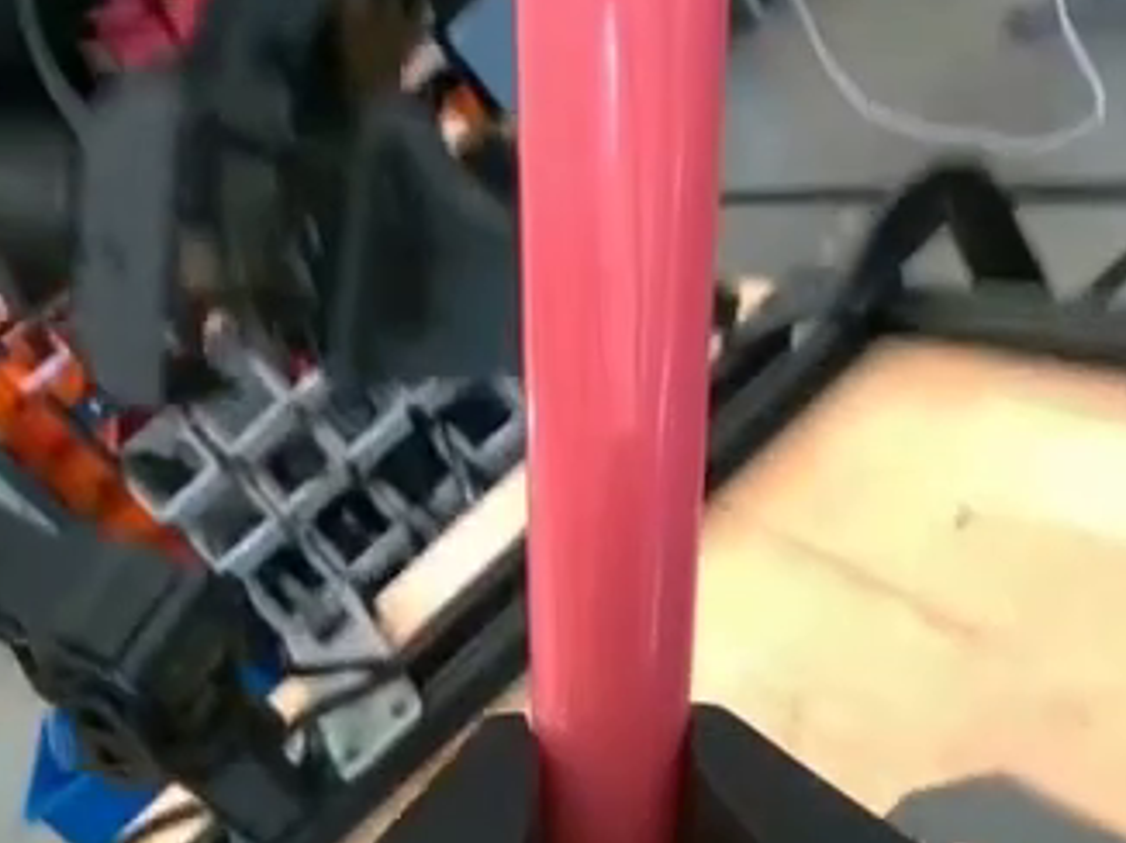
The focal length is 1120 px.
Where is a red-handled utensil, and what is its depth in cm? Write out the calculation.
Position in the image: (613, 385)
Edge pixels: (530, 556), (695, 556)
Apparent span = 695 − 530 = 165 px
Real span ≈ 1.3 cm
Depth = focal length × real span ÷ apparent span = 1120 × 1.3 ÷ 165 = 8.8 cm
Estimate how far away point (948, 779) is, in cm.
33.3
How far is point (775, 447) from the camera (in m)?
0.523
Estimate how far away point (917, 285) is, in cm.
51.2
